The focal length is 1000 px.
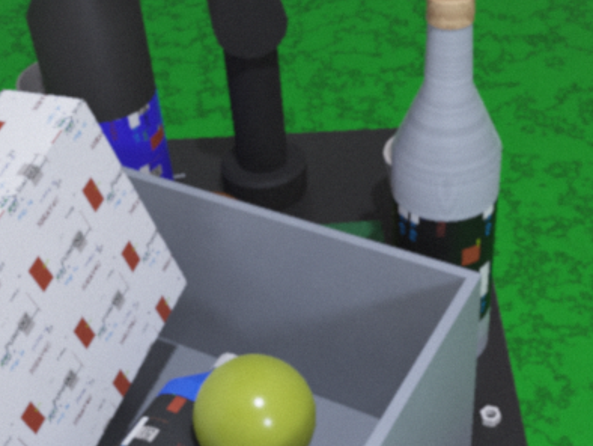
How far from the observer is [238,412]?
57.7cm

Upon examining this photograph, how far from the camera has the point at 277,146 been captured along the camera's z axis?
0.927 m

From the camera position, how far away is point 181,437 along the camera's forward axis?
2.046ft

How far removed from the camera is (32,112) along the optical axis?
58.9 centimetres

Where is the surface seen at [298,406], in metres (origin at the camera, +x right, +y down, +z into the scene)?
(0.001, 0.107, 0.588)

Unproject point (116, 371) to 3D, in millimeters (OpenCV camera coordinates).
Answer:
(-116, 96, 653)

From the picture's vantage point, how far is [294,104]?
255.2cm

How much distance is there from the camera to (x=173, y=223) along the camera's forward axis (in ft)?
2.385

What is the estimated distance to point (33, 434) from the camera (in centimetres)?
58.8

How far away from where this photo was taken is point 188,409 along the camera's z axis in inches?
25.07

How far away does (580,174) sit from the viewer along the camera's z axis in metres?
2.250
